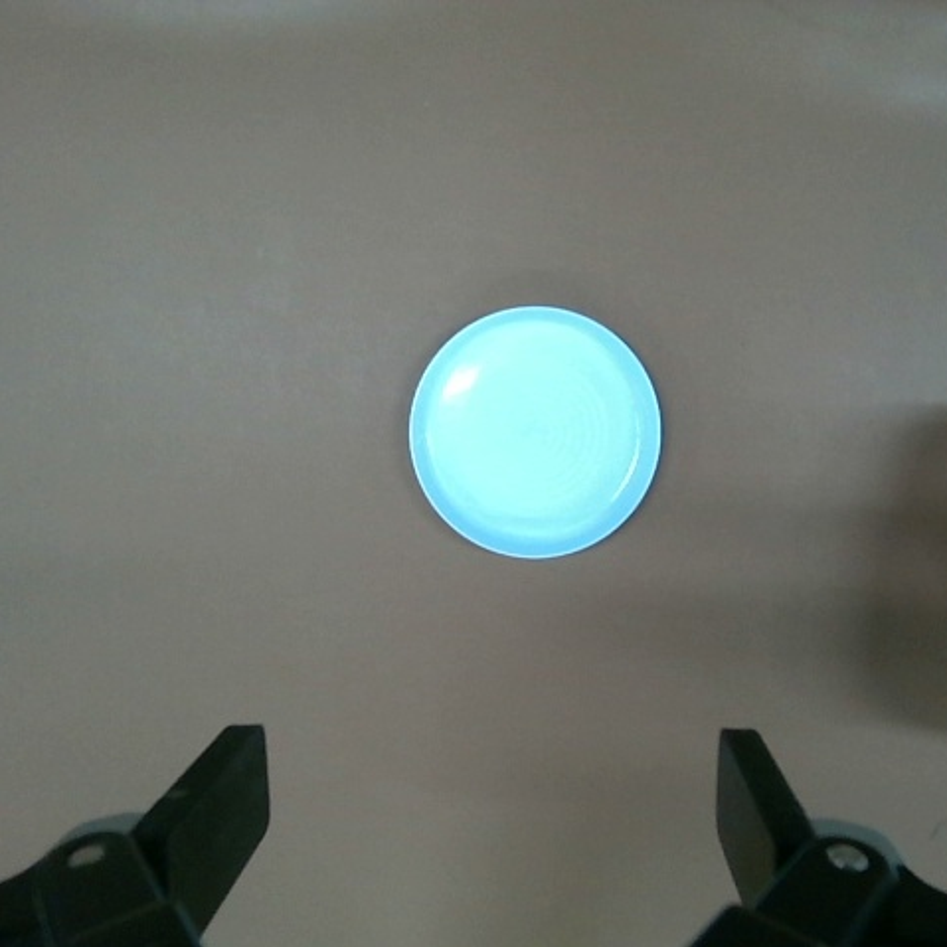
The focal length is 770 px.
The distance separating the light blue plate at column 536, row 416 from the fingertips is 0.430 m.
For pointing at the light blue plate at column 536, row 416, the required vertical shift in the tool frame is up.
